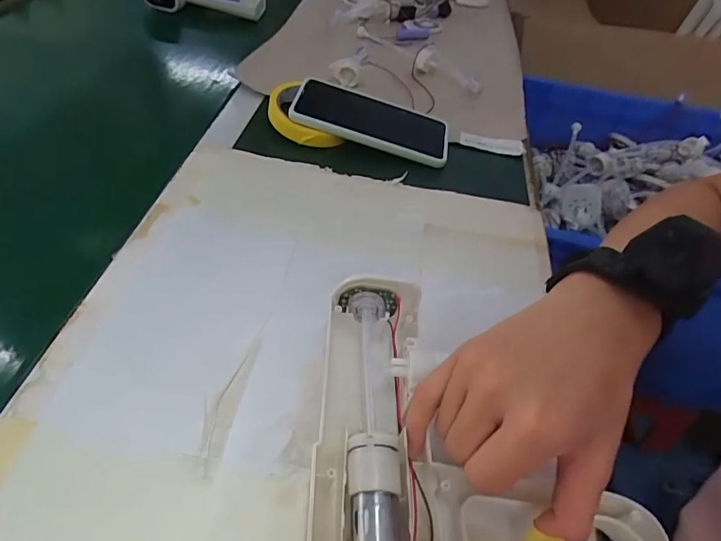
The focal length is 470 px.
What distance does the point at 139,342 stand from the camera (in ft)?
0.999

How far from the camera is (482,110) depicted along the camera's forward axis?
71.7 cm

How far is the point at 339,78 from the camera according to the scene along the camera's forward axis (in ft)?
1.882

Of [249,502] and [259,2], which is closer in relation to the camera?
[249,502]

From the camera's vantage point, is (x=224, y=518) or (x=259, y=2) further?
(x=259, y=2)

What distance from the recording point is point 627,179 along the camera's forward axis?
25.33 inches

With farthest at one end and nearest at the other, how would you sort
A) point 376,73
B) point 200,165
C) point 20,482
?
point 376,73 > point 200,165 > point 20,482

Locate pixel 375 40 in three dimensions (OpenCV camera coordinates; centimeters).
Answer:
(2.2, -33.6, 67.4)

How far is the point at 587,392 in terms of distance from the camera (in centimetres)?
21.2

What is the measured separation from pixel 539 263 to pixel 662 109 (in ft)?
1.796

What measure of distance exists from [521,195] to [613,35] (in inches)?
34.01

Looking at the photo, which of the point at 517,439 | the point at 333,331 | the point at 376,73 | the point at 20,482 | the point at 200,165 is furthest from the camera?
the point at 376,73

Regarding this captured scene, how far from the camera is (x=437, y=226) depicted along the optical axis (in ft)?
1.384

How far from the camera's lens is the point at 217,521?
241mm

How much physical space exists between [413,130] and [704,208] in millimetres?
266

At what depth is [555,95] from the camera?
0.736 meters

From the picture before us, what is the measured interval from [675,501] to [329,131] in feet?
1.372

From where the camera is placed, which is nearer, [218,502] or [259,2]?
[218,502]

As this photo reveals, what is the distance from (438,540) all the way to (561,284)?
0.480ft

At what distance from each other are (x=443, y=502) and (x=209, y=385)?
0.500 ft

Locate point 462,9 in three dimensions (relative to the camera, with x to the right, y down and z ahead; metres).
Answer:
(0.171, -0.438, 0.776)

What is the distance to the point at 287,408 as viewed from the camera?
0.290 m

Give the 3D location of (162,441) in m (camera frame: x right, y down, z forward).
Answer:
(-0.112, 0.096, 0.264)
